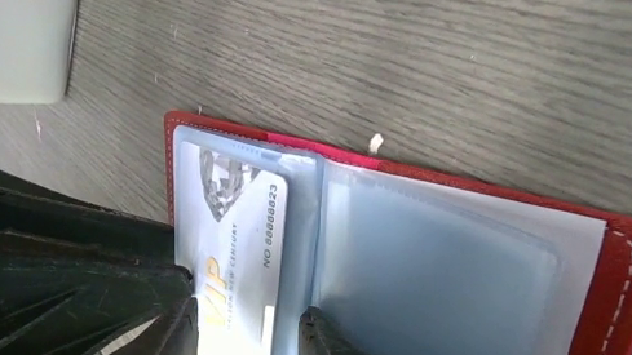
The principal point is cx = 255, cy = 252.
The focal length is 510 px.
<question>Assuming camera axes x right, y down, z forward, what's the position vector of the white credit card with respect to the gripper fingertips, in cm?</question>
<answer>(-0.5, -3.4, 0.4)</answer>
